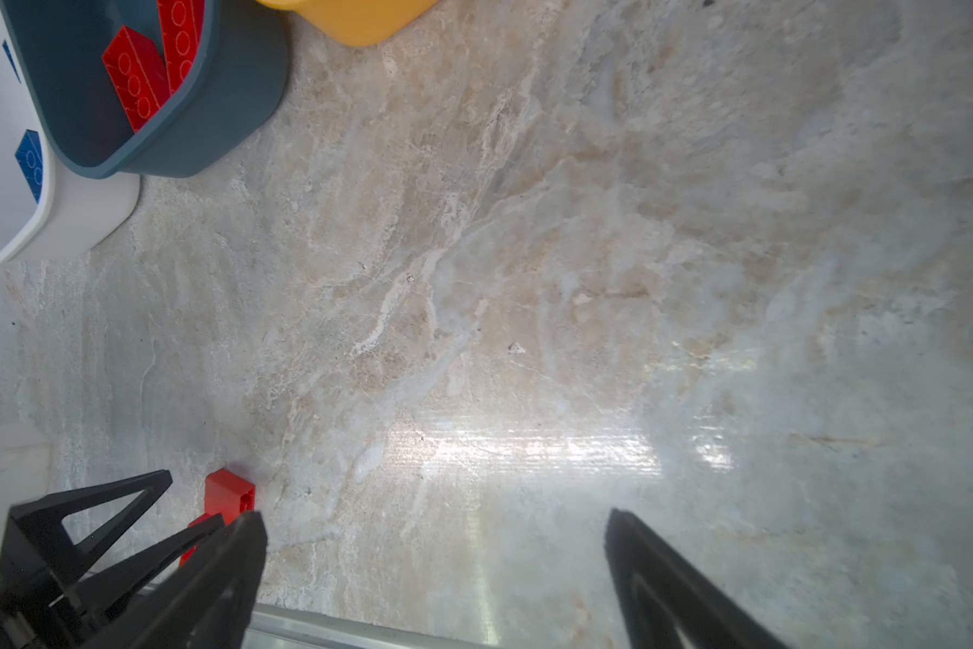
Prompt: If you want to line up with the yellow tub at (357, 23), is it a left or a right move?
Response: left

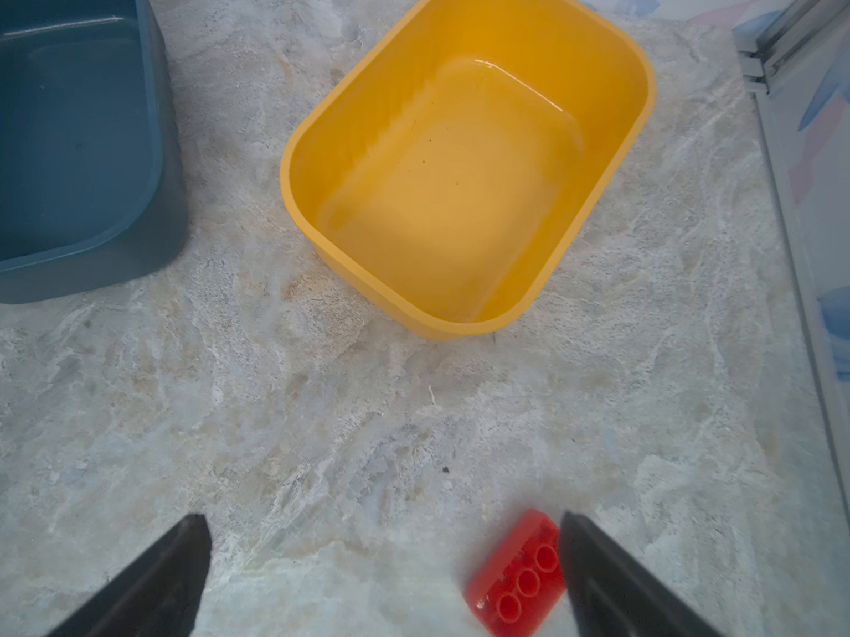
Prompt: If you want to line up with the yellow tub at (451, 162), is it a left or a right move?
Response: right

